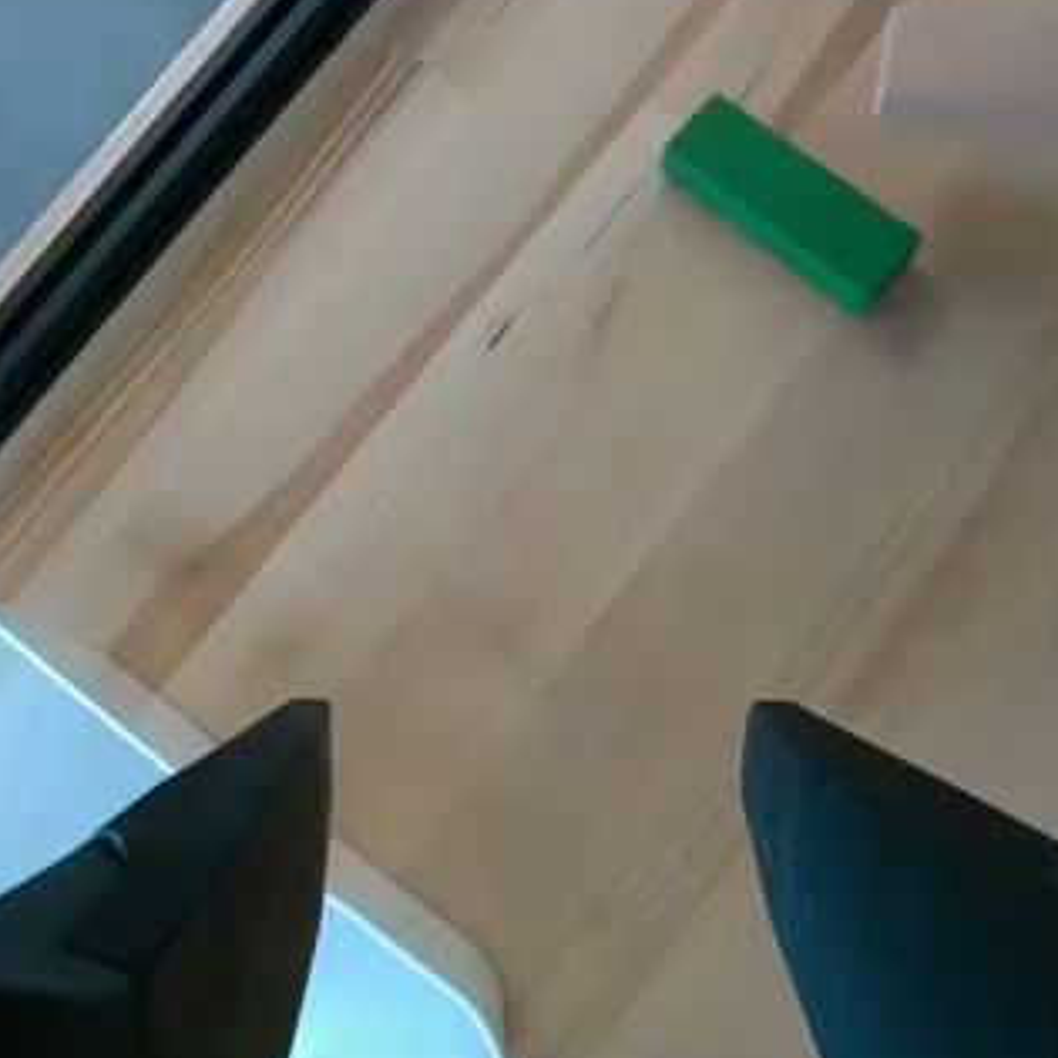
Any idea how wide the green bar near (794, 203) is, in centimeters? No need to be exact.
I'd put it at 3 cm.

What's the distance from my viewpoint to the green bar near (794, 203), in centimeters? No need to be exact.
31 cm from the camera.

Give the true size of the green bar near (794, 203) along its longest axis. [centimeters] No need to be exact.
Around 7 cm long.

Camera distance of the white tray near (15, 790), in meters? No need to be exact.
The camera is 0.32 m from the white tray near (15, 790).

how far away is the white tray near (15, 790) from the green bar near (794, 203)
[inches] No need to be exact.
Just about 11 in.

